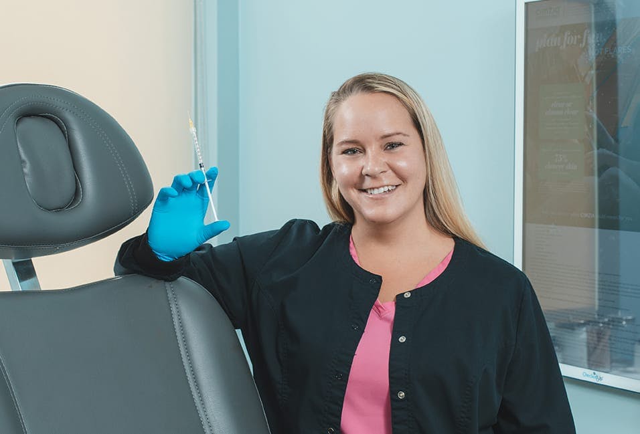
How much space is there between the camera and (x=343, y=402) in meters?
1.20

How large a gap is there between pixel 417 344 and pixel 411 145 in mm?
363

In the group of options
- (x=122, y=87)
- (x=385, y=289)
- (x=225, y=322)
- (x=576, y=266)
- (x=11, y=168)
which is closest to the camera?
(x=11, y=168)

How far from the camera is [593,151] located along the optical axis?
1.45m

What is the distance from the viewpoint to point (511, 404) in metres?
1.21

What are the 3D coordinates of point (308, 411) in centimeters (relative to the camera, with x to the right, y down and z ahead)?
(-2, 35, 123)

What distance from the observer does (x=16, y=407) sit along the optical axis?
0.81 metres

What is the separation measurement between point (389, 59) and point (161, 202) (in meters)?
0.92

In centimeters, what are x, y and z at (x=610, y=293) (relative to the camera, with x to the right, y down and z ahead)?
(62, 16, 144)

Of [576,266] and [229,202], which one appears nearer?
[576,266]

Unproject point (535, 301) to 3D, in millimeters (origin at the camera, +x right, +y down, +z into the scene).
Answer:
(395, 156, 1243)

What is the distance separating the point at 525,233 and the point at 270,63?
3.15ft

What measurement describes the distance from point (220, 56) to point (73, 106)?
119 centimetres

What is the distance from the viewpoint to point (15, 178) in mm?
854

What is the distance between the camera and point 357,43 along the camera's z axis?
73.7 inches

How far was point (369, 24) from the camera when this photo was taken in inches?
72.4

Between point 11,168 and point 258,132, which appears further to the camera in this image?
point 258,132

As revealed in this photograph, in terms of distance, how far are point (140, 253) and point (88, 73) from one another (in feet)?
3.16

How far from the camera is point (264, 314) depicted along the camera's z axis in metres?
1.29

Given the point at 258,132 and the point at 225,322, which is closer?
the point at 225,322

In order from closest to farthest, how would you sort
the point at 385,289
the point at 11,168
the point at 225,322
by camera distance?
1. the point at 11,168
2. the point at 225,322
3. the point at 385,289

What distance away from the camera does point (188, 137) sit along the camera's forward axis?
2145 mm

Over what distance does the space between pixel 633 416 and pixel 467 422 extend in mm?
539
